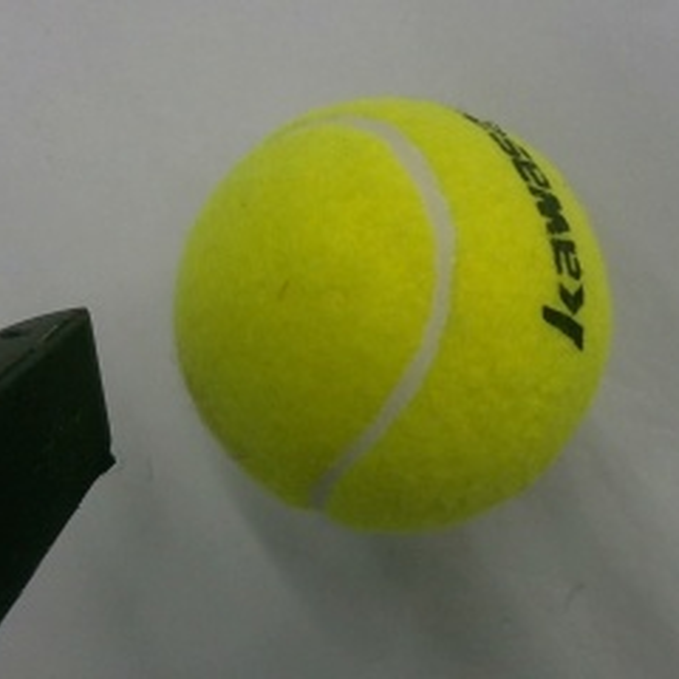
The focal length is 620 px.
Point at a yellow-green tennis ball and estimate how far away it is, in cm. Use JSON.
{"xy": [391, 321], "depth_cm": 7.1}
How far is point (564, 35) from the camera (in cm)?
14.3
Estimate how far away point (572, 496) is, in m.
0.129
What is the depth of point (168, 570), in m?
0.126
